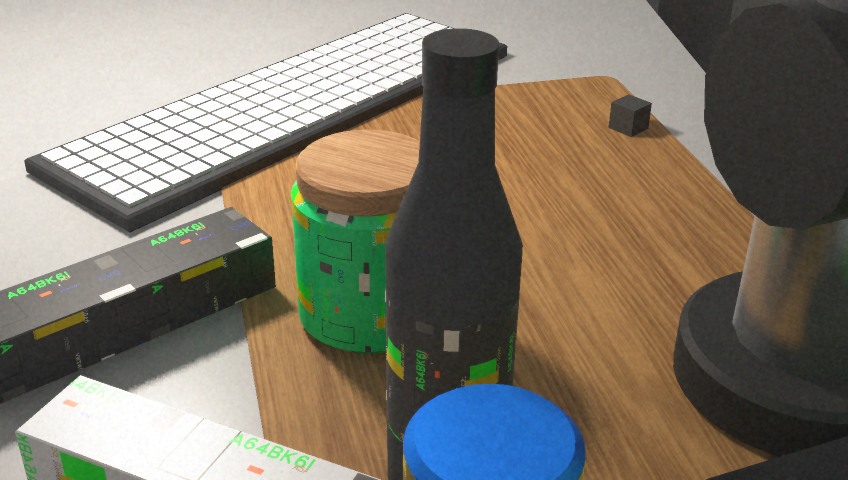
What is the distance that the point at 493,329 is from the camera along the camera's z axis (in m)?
0.449

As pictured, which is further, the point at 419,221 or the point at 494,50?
the point at 419,221

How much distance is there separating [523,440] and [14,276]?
1.416 feet

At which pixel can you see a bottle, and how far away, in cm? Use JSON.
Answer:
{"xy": [451, 243], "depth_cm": 42.6}

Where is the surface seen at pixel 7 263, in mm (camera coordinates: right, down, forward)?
(-276, 16, 691)

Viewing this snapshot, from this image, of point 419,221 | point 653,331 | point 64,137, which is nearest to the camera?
point 419,221

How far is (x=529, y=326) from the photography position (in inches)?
24.99

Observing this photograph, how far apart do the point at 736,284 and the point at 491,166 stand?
251 mm

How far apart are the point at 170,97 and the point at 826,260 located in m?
0.602

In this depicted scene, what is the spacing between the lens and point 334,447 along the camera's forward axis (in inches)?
21.41

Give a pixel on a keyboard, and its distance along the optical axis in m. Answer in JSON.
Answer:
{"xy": [238, 125], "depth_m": 0.834}

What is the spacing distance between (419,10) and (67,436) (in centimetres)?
72.1

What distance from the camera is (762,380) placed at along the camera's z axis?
0.540m

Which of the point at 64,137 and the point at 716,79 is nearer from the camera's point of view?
the point at 716,79

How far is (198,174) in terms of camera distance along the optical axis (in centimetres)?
76.6

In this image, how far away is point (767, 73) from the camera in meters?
0.478

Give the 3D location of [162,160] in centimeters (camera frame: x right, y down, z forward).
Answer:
(-19.7, -6.0, 78.5)

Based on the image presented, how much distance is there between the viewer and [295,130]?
2.716 ft

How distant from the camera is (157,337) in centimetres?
62.6
